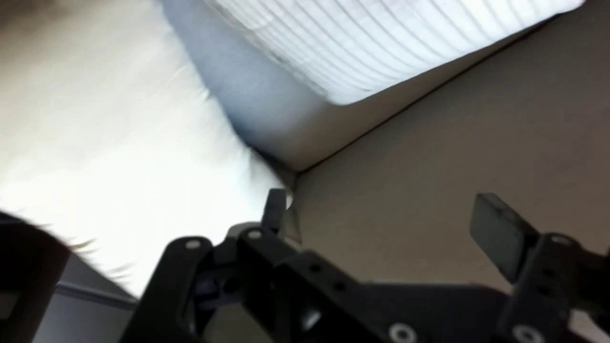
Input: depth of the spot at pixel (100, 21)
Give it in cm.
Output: Roughly 32.4 cm.
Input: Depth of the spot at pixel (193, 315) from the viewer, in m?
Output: Roughly 0.088 m.
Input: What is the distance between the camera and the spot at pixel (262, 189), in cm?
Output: Roughly 48.0 cm.
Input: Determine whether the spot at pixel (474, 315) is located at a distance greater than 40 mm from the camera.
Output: Yep.
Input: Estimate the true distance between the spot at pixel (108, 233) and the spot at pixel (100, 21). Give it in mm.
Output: Roughly 210 mm.
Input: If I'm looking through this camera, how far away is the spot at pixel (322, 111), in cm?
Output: Roughly 55.7 cm.
